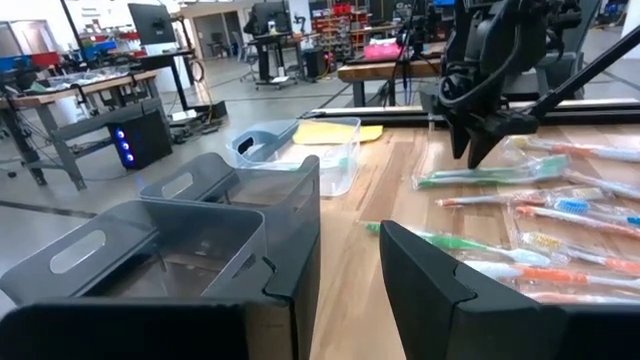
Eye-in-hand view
Horizontally, the blue toothbrush near (x=572, y=205) is offset from the gripper to the right.
In the pointing direction, the distance still to close between the jaws and the blue toothbrush near (x=572, y=205) is 26 centimeters.
